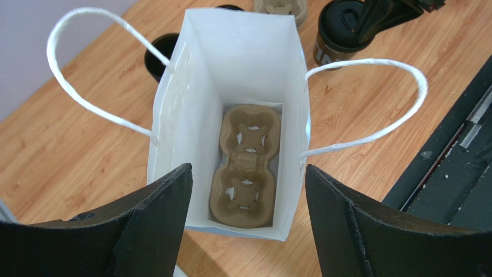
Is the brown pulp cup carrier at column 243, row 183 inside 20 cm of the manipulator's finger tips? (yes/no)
no

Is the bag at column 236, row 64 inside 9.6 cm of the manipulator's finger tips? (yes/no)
no

